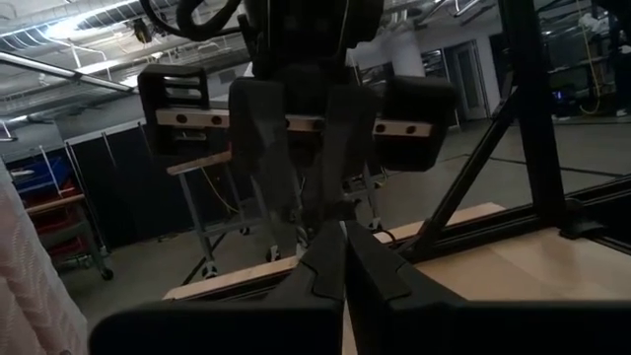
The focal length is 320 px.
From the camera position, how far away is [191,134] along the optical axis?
20.5 centimetres

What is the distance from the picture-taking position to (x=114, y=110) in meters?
4.537

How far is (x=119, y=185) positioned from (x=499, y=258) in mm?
4533

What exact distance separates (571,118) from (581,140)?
3.294ft

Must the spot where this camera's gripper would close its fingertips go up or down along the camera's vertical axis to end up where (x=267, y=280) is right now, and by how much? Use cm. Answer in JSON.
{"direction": "down", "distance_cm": 15.9}

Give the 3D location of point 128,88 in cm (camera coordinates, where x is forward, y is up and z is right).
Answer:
(451.1, 131.2, -269.3)

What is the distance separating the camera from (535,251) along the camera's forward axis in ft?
1.495

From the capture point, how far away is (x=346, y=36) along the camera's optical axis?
0.630 ft

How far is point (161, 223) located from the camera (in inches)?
161.80

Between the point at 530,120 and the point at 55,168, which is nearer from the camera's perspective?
the point at 530,120

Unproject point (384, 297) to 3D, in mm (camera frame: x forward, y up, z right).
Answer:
(62, -23, 13)

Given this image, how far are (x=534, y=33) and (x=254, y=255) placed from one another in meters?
2.666

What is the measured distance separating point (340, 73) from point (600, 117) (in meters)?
5.299

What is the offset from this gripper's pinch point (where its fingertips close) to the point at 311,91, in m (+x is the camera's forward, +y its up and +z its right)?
(0.085, 0.073, -0.014)

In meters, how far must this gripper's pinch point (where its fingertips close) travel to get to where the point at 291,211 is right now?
0.046

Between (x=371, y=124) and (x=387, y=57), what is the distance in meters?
5.252

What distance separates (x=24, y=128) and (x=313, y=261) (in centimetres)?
589.2

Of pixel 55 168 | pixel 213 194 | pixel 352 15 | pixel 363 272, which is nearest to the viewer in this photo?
pixel 363 272

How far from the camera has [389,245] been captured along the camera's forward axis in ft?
1.861

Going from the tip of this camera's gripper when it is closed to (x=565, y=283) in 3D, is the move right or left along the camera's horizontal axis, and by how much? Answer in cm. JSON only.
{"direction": "right", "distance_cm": 28.4}

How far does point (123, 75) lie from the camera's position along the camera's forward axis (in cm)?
450.5

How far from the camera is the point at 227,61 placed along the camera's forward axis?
4568 mm

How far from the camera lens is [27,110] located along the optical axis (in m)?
4.277

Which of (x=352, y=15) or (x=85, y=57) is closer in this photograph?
(x=352, y=15)

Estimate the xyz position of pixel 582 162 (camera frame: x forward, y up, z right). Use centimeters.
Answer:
(296.4, 16.9, 248.9)

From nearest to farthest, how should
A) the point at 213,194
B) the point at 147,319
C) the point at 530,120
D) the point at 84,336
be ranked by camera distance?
the point at 147,319
the point at 530,120
the point at 84,336
the point at 213,194

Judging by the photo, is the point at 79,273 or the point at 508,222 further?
the point at 79,273
